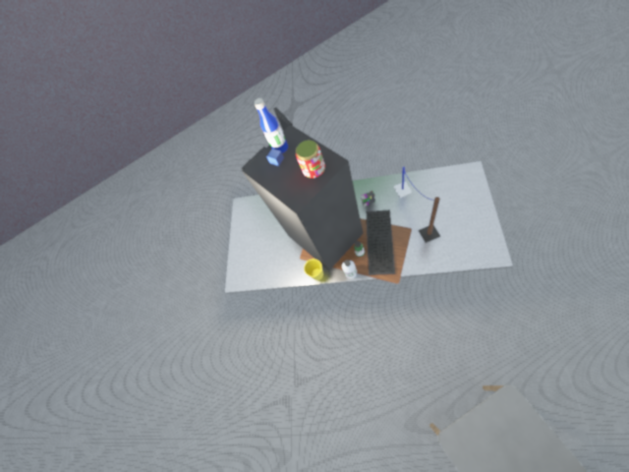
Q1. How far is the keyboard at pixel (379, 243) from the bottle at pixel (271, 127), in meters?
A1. 0.83 meters

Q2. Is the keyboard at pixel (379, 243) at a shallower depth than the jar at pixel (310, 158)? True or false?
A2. false

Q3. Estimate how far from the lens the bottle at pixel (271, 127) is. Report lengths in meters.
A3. 1.13 meters

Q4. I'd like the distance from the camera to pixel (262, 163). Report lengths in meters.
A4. 1.25 meters

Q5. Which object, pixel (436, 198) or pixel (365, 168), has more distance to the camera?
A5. pixel (365, 168)

